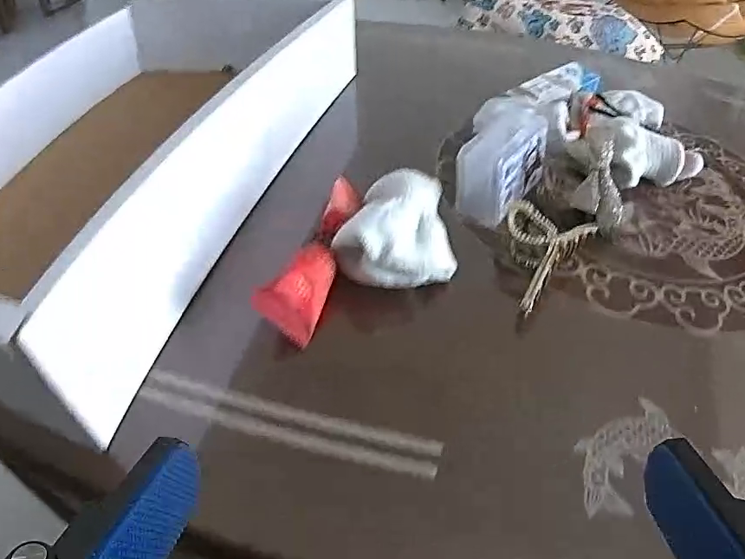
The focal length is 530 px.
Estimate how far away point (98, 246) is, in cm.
22.9
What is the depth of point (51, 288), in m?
0.202
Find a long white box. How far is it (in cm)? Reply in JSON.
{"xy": [68, 354], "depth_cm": 21.8}
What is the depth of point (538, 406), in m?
0.289
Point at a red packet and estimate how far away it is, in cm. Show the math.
Position in the image: (294, 300)
Endpoints: (275, 325), (333, 257)
Size in pixels = √((333 − 275)² + (325 − 257)²) = 89 px
Actual size ≈ 5.6 cm
Depth = focal length × actual size / size in pixels = 530 × 5.6 / 89 = 33.3 cm
